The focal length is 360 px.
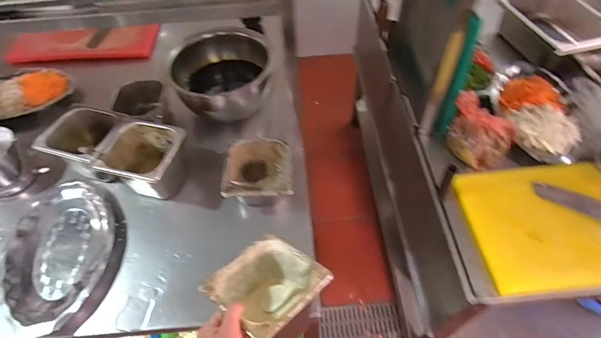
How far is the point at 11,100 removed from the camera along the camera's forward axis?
1.150 metres

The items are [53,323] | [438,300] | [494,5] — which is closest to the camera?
[53,323]

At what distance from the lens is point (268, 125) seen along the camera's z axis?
3.802 feet

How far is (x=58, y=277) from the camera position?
33.66 inches

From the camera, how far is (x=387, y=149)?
4.228 feet

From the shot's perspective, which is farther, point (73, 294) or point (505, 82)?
point (505, 82)

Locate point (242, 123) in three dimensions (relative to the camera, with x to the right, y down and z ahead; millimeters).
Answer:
(-185, -145, 1150)

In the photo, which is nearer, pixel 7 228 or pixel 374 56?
pixel 7 228

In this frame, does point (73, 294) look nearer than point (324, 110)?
Yes

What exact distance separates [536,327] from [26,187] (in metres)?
1.758

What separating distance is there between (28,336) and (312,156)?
1.779 metres

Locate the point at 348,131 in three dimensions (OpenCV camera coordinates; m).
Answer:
(0.275, -0.215, 2.105)

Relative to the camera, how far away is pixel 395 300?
1.510 metres

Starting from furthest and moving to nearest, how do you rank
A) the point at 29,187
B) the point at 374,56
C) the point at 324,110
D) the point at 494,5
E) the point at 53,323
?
the point at 324,110 → the point at 374,56 → the point at 494,5 → the point at 29,187 → the point at 53,323

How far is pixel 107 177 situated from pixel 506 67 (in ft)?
4.023

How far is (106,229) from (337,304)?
1012mm

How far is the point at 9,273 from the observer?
806mm

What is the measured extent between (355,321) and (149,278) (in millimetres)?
949

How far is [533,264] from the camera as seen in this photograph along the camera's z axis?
0.847 metres

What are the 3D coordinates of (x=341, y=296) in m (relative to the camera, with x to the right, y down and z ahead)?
(0.181, 0.561, 1.602)

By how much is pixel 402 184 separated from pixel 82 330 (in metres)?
0.917

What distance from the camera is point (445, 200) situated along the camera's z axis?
2.900 feet

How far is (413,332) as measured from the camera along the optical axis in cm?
130.9
